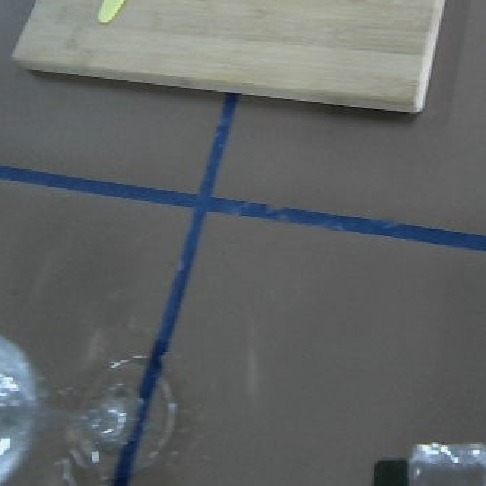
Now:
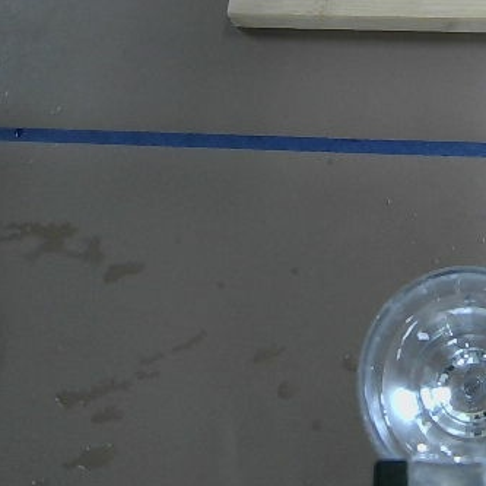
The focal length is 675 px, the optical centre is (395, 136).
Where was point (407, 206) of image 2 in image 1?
[115, 245]
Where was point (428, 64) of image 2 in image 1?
[166, 117]
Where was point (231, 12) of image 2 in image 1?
[13, 56]
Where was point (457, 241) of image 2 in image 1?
[145, 282]
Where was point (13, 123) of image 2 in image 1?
out of view
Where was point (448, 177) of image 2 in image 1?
[154, 223]
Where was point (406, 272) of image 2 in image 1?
[97, 304]
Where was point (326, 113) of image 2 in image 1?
[74, 154]
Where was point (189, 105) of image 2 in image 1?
out of view
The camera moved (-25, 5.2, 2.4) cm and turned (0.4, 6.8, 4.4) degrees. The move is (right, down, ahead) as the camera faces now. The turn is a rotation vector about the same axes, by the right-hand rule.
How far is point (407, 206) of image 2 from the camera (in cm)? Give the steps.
Same point in image 1: (115, 245)
Lens distortion: small
Corrected for the turn = (115, 245) rotated by (-0.4, -6.8, -4.4) degrees = (26, 282)
Shift in x = 26 − 407 = -381 px
Pixels from centre = 26 − 395 = -369 px
Depth = (focal length × move right − pixels from centre × move ahead) / shift = (675 × (-25) − (-369) × 2.4) / (-381) = (-16875 − (-885.6)) / (-381) = -15989.4 / (-381) = 42.0 cm
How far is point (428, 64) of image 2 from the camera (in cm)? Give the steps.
Same point in image 1: (166, 117)
Lens distortion: small
Corrected for the turn = (166, 117) rotated by (-0.4, -6.8, -4.4) degrees = (72, 143)
Shift in x = 72 − 428 = -356 px
Pixels from centre = 72 − 395 = -323 px
Depth = (focal length × move right − pixels from centre × move ahead) / shift = (675 × (-25) − (-323) × 2.4) / (-356) = (-16875 − (-775.2)) / (-356) = -16099.8 / (-356) = 45.2 cm
